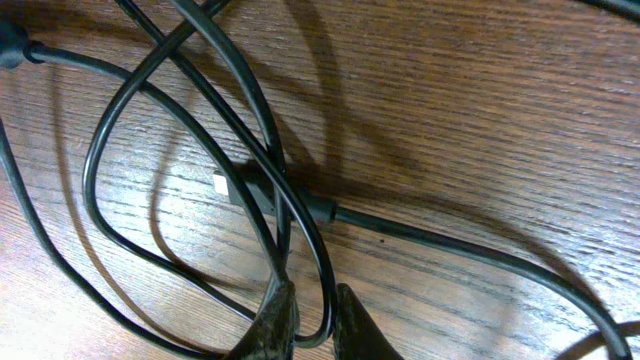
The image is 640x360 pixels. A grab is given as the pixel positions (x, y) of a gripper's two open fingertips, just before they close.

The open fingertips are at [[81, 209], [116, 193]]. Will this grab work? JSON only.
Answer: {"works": true}

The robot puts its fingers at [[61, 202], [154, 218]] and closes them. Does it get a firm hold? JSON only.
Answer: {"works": true}

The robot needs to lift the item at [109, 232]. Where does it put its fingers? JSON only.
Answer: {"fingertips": [[76, 228], [139, 199]]}

